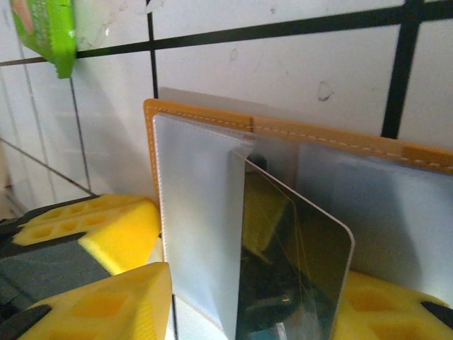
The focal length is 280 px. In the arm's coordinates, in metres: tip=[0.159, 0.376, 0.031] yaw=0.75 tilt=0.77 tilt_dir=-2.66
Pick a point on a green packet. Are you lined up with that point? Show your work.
Green packet: at (44, 21)
Spot straight below the gripper: (241, 269)
Gap right in the picture ~ -0.141 m
Gap up in the picture ~ 0.101 m
Picture right, in the arm's axes = (cos(yaw), sin(yaw)) = (cos(0.75), sin(0.75)) = (0.732, 0.682)
Picture up, in the arm's axes = (-sin(yaw), cos(yaw)) = (-0.682, 0.732)
Move = gap right * picture right + gap up * picture up = -0.141 * (0.732, 0.682) + 0.101 * (-0.682, 0.732) = (-0.172, -0.022) m
New position = tip + move = (0.159, 0.376) + (-0.172, -0.022) = (-0.013, 0.354) m
Distance to move = sqrt((-0.172)**2 + (-0.022)**2) = 0.173 m
Lined up (within 0.02 m)? 0.173 >= 0.02, so no
